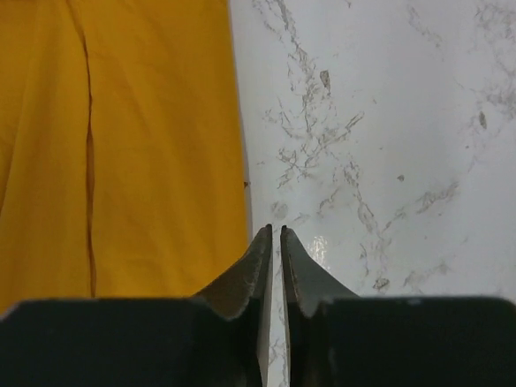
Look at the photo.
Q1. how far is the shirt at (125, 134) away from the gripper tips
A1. 16.1 cm.

